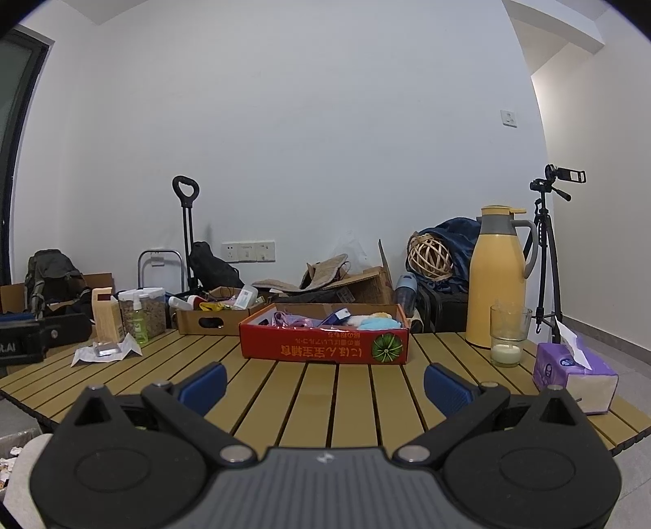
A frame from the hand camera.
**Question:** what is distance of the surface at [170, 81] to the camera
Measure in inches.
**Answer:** The surface at [170, 81] sits about 47.1 inches away.

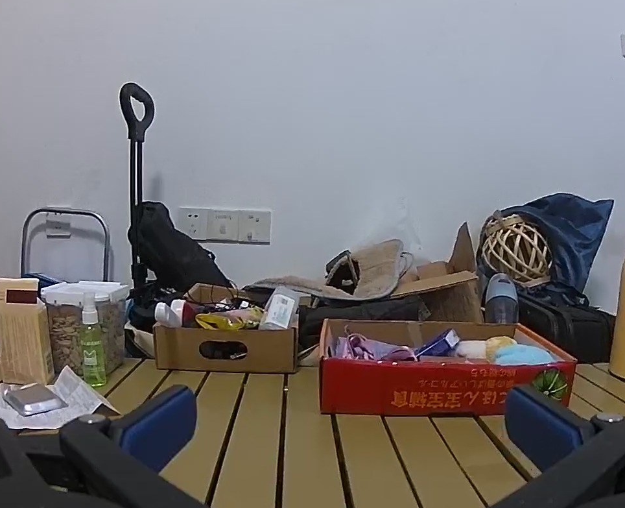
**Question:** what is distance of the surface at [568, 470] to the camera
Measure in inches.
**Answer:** The surface at [568, 470] sits about 2.7 inches away.

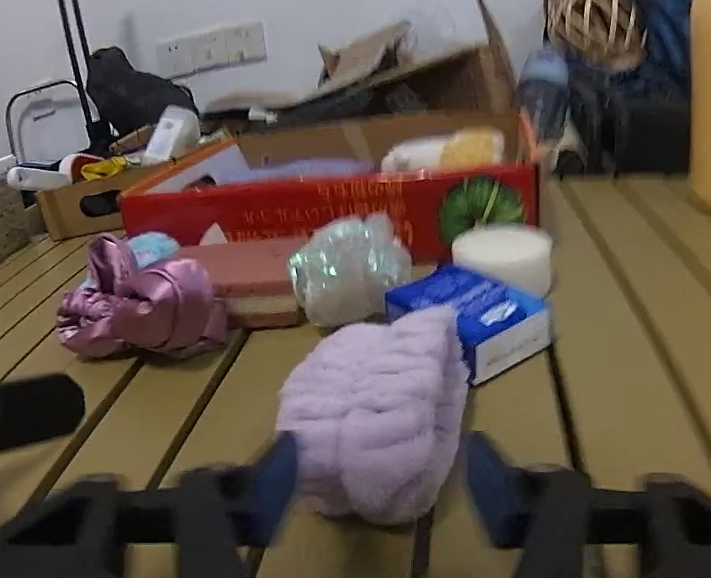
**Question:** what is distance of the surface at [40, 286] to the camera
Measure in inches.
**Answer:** The surface at [40, 286] sits about 19.1 inches away.

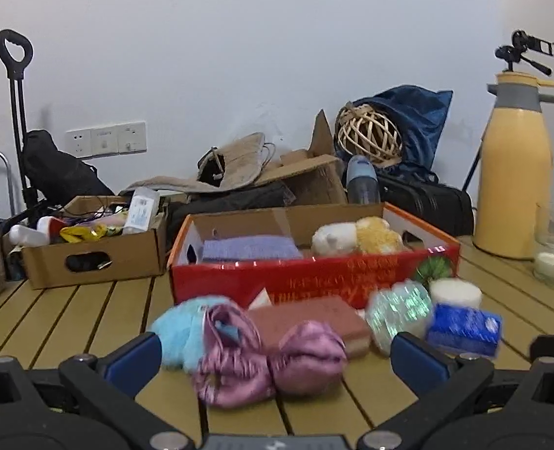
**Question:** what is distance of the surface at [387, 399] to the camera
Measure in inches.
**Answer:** The surface at [387, 399] sits about 10.0 inches away.

